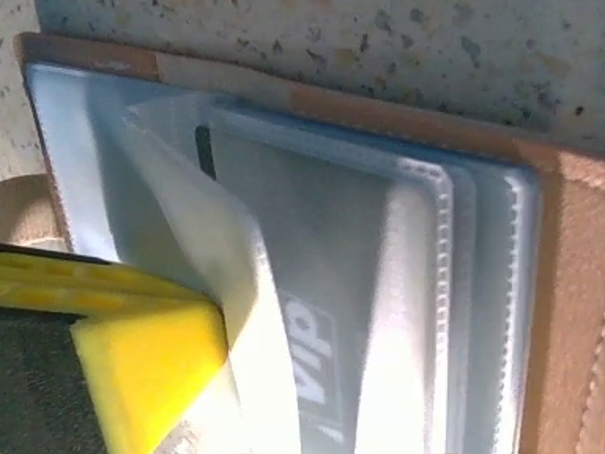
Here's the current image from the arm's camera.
nearer of the point at (549, 311) and the dark credit card at (312, 401)	point at (549, 311)
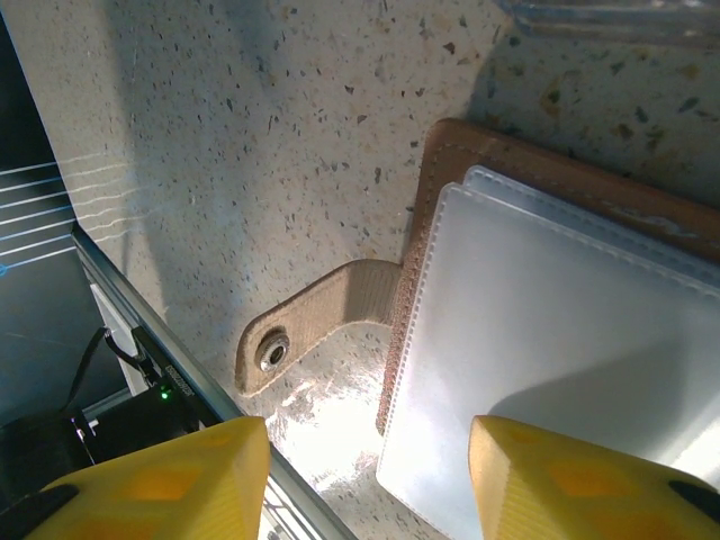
nearer of the short strap at (339, 305) and the point at (102, 19)	short strap at (339, 305)
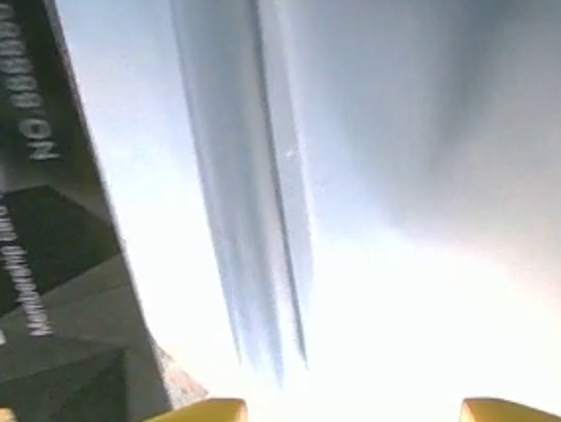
nearer of the point at (477, 79) and the point at (193, 68)	point at (477, 79)
